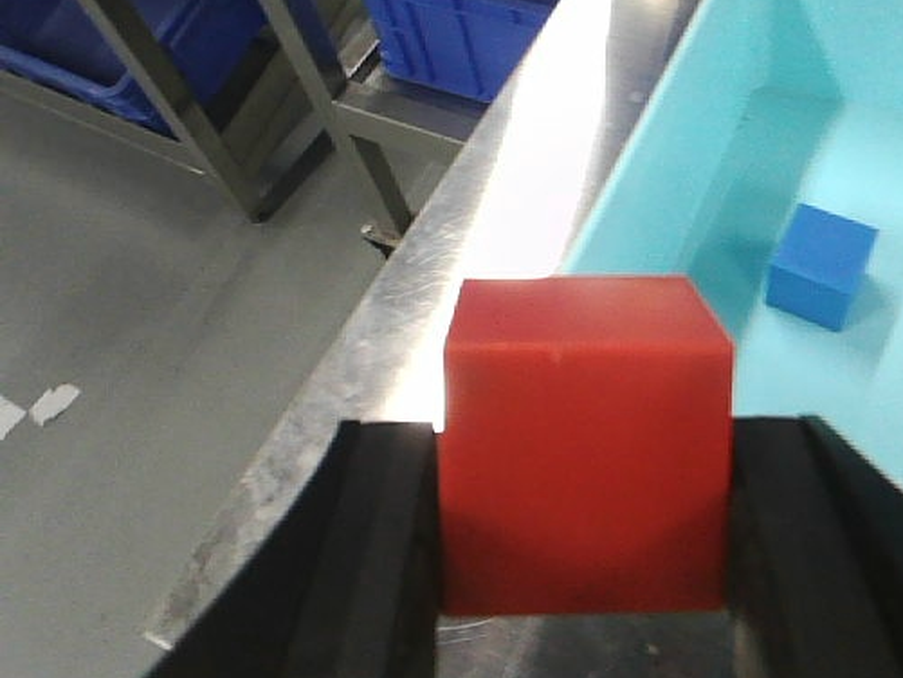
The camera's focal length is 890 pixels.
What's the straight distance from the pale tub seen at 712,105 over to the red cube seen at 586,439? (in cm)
~31.4 centimeters

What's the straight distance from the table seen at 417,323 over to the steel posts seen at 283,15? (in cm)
~60.6 centimeters

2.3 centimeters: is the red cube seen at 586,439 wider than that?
yes

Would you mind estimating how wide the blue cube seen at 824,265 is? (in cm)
~3.5 centimeters

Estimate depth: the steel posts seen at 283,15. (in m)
~0.894 meters

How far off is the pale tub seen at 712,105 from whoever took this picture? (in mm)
~399 millimeters

